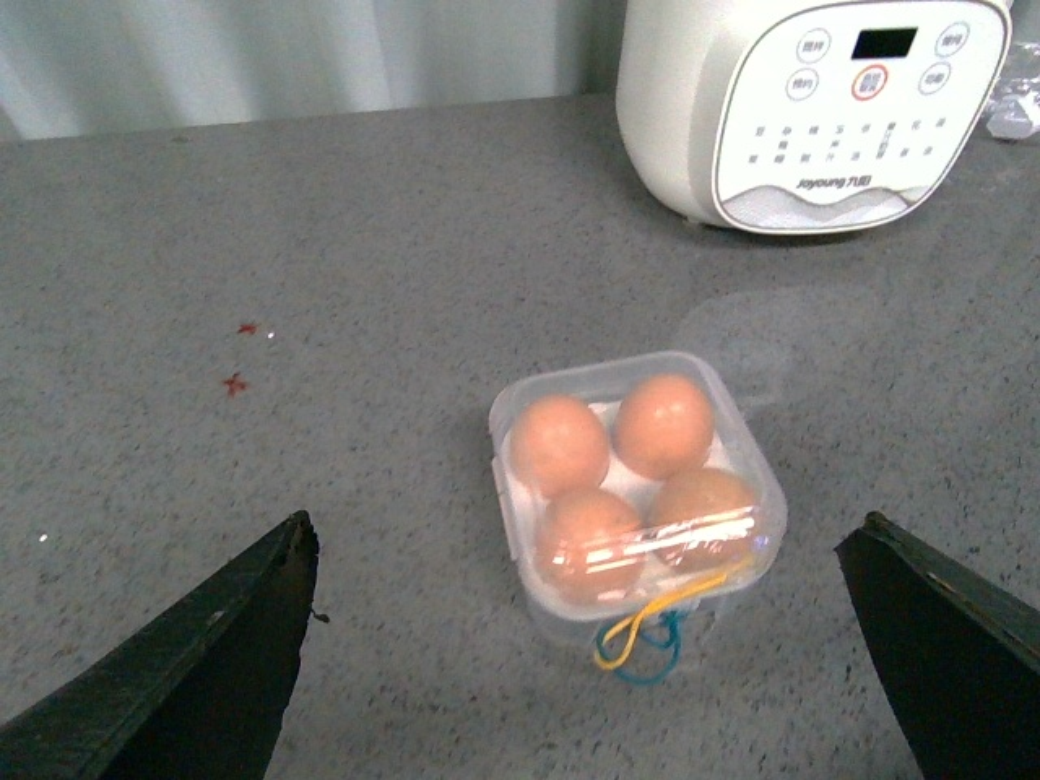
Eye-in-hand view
Does the box fit in 0.04 metres of space side to side?
a: Yes b: No
Answer: b
Is the box farther from the camera than the egg at (x=667, y=418), or is it the other way around?
a: the egg b: the box
Answer: a
